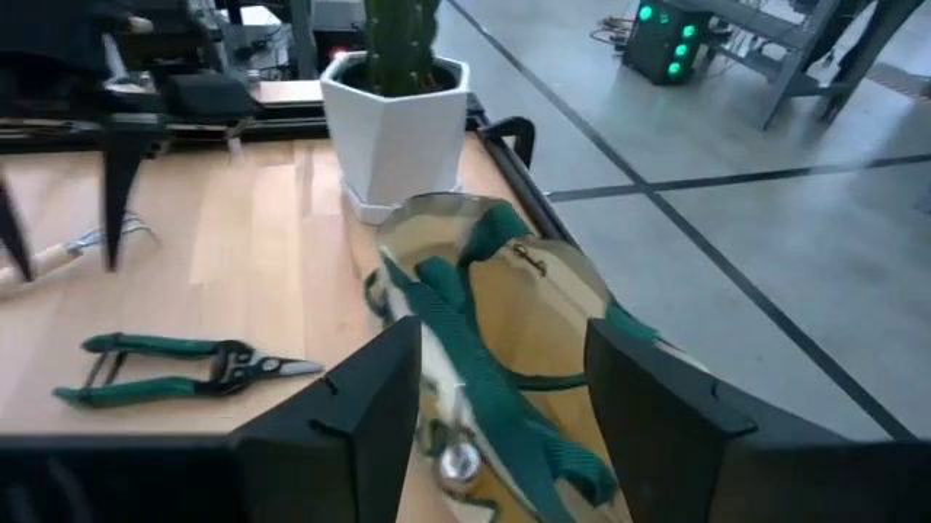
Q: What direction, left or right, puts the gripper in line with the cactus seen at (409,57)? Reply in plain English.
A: To center on the cactus seen at (409,57), the arm must translate left.
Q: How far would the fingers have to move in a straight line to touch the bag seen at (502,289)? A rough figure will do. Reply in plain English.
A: The bag seen at (502,289) is located 18 centimeters from the end effector's fingertips.
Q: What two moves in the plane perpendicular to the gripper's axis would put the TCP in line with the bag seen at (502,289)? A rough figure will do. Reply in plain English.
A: The sideways and vertical offset from the gripper's axis to the bag seen at (502,289) is 1 centimeter to the right and 6 centimeters down.
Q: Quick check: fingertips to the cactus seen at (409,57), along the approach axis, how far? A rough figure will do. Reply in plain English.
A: For the fingertips to be even with the cactus seen at (409,57), the arm must advance 35 centimeters.
